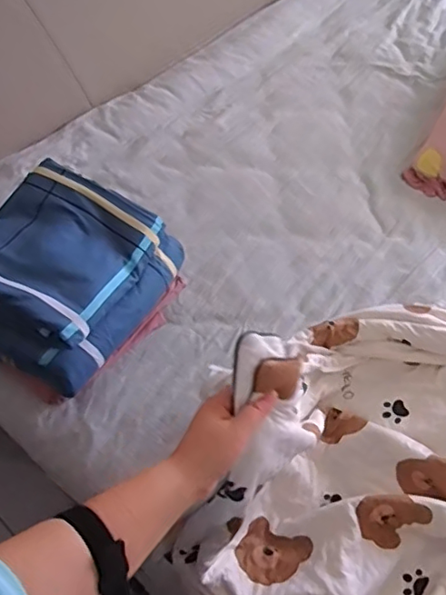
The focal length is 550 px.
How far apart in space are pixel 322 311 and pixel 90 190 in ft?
1.65

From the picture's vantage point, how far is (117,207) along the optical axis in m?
0.99

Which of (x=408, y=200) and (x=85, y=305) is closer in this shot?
(x=85, y=305)

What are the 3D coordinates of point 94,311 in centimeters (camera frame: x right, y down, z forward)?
(-20.6, 2.1, 91.0)

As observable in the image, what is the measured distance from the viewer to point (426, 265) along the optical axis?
1166mm

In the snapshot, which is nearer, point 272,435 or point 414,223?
point 272,435

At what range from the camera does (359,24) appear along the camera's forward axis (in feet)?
5.43

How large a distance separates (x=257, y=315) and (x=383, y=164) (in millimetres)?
556

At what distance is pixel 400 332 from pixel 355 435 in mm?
198

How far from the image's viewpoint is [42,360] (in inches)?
35.76

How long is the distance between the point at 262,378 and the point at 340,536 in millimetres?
416

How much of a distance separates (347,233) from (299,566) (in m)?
0.68

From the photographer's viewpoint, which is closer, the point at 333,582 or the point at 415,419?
the point at 333,582

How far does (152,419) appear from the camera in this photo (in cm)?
99.1

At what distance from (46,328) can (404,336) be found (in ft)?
1.97

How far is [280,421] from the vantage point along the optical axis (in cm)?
58.0

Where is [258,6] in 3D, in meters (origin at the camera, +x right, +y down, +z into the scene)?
(0.105, -0.849, 1.580)

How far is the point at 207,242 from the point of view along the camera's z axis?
3.862 feet

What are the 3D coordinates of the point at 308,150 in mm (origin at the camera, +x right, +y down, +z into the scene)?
(214, -368, 1357)

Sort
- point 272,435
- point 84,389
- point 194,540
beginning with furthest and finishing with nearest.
point 84,389, point 194,540, point 272,435

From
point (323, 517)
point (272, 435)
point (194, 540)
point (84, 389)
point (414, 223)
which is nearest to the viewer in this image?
point (272, 435)

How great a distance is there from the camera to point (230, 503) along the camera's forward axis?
64.7 centimetres

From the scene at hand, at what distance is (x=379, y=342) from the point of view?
3.176ft
